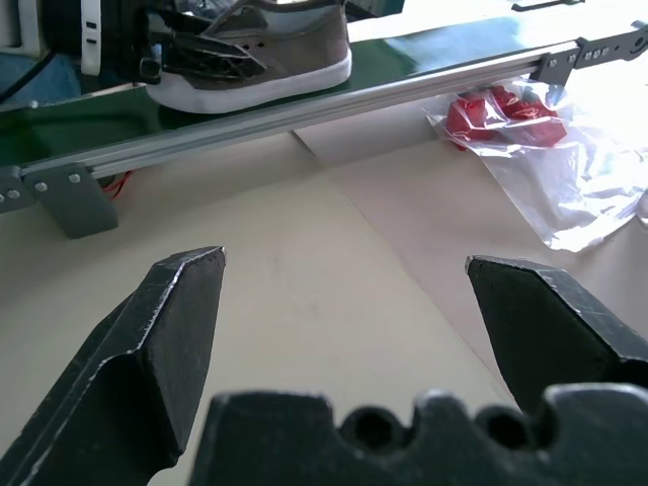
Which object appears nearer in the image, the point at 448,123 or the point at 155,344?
the point at 155,344

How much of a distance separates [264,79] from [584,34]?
1.071 ft

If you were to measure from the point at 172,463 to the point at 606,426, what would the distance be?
0.216ft

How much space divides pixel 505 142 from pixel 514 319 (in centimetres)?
32.6

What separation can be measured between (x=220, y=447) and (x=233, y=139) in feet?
0.995

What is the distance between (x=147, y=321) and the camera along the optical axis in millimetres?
62

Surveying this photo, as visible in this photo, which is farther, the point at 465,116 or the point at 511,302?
the point at 465,116

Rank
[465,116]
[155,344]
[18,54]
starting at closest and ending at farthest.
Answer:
1. [155,344]
2. [18,54]
3. [465,116]

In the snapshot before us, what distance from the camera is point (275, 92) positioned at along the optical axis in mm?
317

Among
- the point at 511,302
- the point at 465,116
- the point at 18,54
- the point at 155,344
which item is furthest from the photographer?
the point at 465,116

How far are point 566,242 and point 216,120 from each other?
0.941 ft

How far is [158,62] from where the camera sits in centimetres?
27.8

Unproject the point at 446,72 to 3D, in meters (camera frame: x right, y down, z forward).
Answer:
(0.114, -0.156, 0.365)

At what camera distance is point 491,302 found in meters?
0.092

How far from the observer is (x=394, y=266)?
29.1 centimetres

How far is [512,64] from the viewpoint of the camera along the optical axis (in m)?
0.381

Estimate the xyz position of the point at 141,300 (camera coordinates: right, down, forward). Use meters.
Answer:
(-0.030, 0.010, 0.067)

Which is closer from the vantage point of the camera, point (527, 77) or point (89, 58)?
point (89, 58)

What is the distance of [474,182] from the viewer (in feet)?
1.167

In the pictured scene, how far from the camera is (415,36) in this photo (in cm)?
41.2

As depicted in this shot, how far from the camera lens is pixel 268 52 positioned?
12.49 inches

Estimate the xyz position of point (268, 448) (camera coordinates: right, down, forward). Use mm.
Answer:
(-6, 23, 44)
